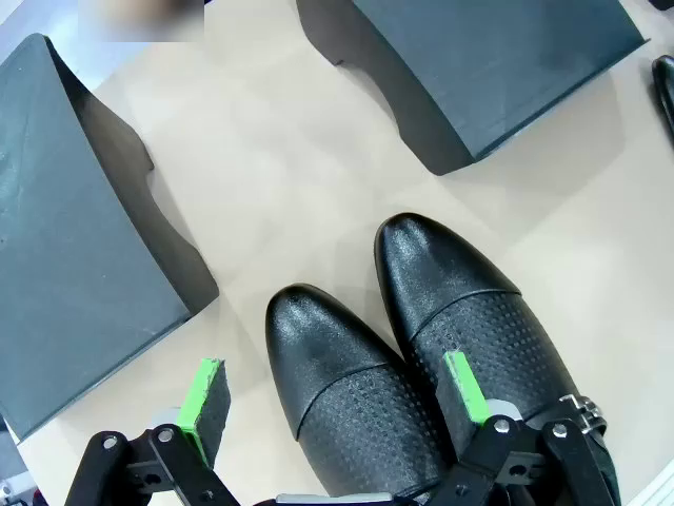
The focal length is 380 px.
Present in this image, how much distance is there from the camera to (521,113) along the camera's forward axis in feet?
0.638

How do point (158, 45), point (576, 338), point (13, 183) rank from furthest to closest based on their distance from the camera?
1. point (158, 45)
2. point (576, 338)
3. point (13, 183)

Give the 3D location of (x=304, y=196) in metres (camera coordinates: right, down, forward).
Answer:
(-0.022, -0.044, 0.266)

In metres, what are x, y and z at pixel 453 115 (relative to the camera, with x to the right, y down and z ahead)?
(0.064, -0.079, 0.193)

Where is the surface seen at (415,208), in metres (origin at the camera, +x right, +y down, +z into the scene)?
(0.054, -0.035, 0.256)

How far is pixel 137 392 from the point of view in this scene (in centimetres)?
25.8

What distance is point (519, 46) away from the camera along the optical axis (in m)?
0.191

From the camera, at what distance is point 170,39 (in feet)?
0.982

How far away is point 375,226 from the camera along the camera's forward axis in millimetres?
259

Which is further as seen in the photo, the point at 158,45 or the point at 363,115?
the point at 158,45

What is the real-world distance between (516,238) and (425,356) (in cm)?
11.2

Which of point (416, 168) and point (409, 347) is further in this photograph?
point (416, 168)

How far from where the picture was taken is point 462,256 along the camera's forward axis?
214 mm

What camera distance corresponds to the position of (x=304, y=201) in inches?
10.45

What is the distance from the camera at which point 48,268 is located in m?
0.194

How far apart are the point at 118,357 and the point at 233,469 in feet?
0.387

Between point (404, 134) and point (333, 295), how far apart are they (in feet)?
0.403

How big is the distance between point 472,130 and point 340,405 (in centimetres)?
16.9

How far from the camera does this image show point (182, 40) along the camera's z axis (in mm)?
297

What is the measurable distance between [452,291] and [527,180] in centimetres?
11.4

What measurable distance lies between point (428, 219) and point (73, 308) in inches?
8.95

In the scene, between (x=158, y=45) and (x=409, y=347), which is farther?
(x=158, y=45)

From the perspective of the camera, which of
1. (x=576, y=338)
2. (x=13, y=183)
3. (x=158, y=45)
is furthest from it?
(x=158, y=45)
